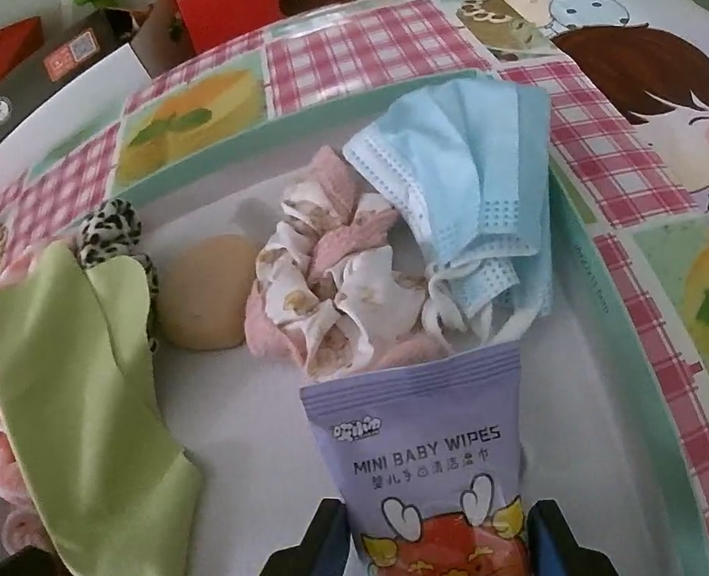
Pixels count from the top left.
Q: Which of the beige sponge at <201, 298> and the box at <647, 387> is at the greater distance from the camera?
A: That's the beige sponge.
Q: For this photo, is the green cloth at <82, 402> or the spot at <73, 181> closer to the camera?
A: Pretty sure it's the green cloth at <82, 402>.
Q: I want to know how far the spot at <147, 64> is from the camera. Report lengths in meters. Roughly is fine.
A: I'd say 0.38 m.
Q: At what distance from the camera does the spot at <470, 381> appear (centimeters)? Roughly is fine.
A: Approximately 11 cm.
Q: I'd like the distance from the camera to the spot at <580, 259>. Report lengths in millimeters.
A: That's 131 mm.
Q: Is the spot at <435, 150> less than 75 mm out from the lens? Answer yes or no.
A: No.
